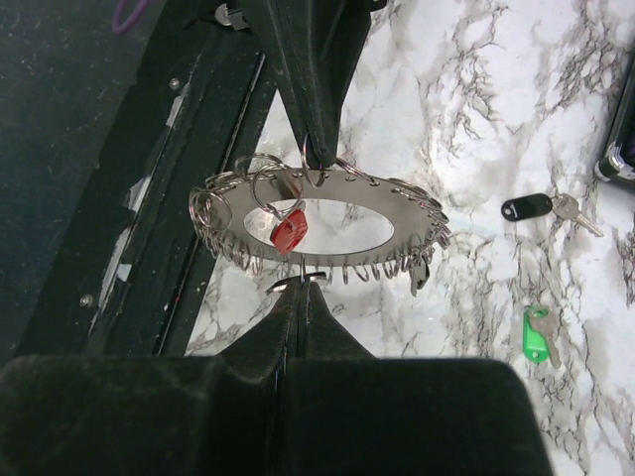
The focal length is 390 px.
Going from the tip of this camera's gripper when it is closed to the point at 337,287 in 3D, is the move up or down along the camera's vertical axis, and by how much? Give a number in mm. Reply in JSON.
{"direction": "down", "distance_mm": 24}

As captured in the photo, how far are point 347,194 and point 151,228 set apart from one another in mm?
270

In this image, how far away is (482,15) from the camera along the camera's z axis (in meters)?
0.43

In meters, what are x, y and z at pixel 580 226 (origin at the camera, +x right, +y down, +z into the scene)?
(0.249, -0.013, 0.368)

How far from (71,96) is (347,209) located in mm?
323

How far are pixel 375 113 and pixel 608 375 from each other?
32.3 cm

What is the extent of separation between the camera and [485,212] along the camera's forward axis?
0.37 meters

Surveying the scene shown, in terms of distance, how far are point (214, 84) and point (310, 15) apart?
31.5 cm

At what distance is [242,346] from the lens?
0.287ft

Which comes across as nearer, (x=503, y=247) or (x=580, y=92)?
(x=503, y=247)

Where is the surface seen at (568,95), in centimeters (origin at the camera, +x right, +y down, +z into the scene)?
(25.9, -15.1, 40.3)

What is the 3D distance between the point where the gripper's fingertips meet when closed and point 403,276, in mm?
228

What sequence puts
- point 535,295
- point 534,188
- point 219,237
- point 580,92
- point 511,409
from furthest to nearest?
point 580,92 > point 534,188 > point 535,295 > point 219,237 > point 511,409

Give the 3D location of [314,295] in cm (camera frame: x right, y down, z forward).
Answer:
(-0.2, 1.8, 13.0)

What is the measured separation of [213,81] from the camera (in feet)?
1.37

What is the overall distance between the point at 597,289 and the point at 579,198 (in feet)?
0.29

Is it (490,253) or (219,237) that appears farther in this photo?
(490,253)

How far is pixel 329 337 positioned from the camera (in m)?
0.09

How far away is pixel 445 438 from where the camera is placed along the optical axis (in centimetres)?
3.0

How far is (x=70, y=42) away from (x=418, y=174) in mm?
412

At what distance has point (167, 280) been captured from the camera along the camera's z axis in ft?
1.21

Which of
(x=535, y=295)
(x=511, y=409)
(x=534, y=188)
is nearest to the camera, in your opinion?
(x=511, y=409)

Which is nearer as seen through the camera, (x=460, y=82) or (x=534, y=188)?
(x=534, y=188)

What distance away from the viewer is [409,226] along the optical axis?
0.19m

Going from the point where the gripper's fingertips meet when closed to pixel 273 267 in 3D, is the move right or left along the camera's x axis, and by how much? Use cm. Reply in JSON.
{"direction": "left", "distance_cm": 3.8}

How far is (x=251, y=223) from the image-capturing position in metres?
0.19

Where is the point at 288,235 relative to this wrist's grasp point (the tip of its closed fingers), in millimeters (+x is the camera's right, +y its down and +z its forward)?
(-9, -22, 35)
